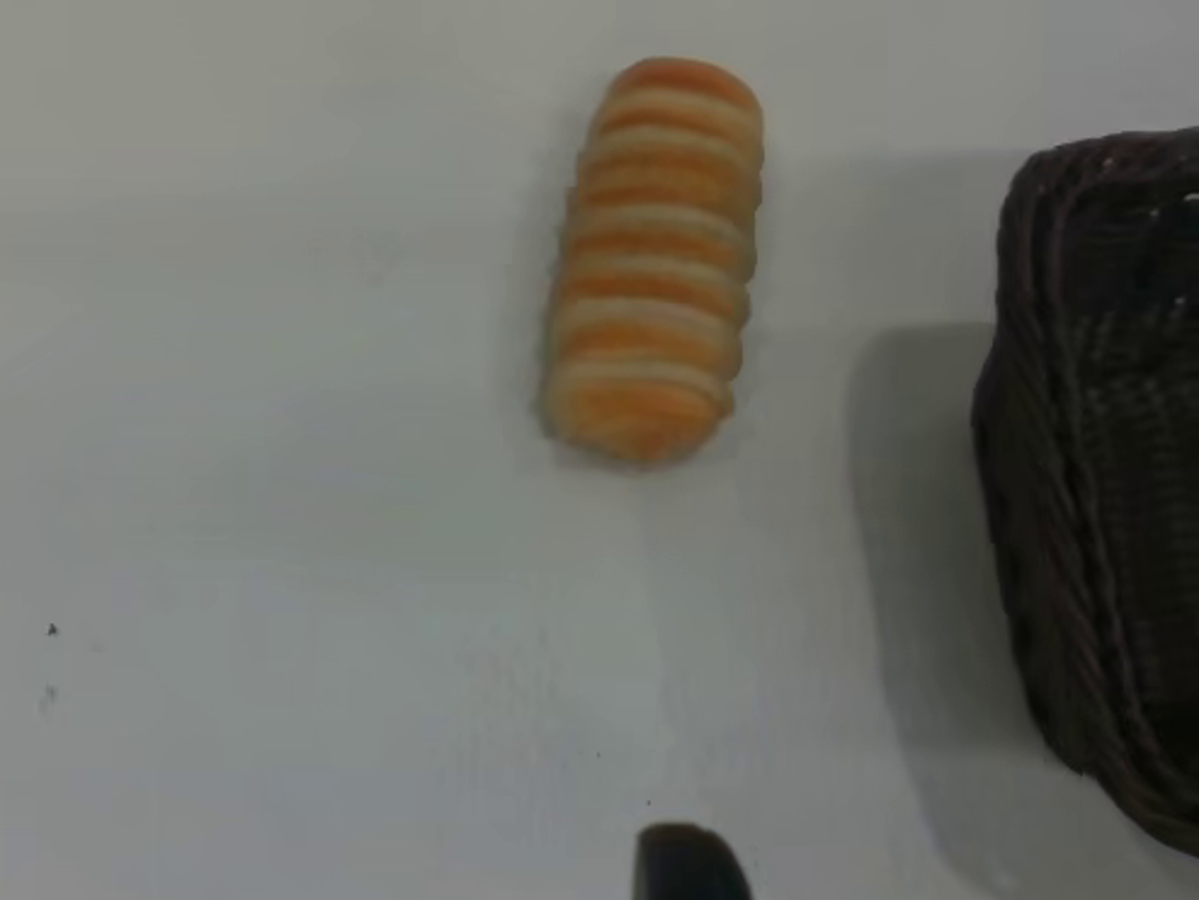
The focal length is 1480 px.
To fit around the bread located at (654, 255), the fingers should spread 6 cm.
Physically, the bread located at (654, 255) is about 14 cm in length.
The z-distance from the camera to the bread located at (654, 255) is 48 cm.
